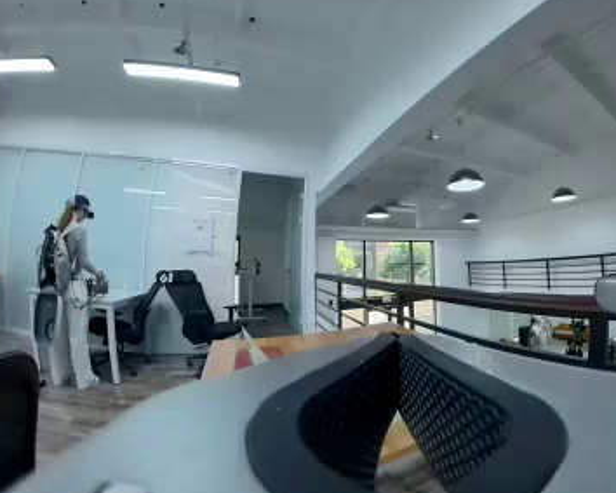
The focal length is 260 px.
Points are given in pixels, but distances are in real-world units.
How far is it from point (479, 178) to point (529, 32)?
248.8 cm

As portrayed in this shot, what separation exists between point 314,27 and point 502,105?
2.947 m

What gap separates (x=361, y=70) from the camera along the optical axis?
2391 millimetres

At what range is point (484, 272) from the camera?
6.705 m

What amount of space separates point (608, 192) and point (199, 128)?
25.716 ft

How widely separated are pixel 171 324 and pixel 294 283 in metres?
1.742

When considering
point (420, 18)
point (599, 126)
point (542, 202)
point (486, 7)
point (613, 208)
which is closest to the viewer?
point (486, 7)

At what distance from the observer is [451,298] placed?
3.832ft

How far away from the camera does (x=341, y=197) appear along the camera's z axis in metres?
6.474

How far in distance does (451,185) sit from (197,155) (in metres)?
3.320

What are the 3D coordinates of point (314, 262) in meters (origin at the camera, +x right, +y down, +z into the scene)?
(0.078, 0.213, 3.663)

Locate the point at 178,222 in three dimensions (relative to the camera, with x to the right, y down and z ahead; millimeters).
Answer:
(-1590, -261, 3280)

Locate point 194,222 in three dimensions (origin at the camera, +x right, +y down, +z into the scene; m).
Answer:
(-1.406, -0.270, 3.325)

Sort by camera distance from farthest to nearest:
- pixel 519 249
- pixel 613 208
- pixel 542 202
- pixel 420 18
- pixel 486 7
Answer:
pixel 519 249, pixel 542 202, pixel 613 208, pixel 420 18, pixel 486 7

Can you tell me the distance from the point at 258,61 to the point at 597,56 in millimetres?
4479

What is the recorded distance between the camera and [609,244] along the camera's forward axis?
3.313 meters

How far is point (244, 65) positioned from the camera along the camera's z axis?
2.956 meters

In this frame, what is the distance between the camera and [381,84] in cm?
190.7

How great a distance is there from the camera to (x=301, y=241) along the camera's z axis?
364.1 cm

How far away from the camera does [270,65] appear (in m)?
2.928

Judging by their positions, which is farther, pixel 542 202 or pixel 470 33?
pixel 542 202

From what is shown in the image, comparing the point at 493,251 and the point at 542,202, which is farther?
the point at 493,251

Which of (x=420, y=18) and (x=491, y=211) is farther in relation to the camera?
(x=491, y=211)
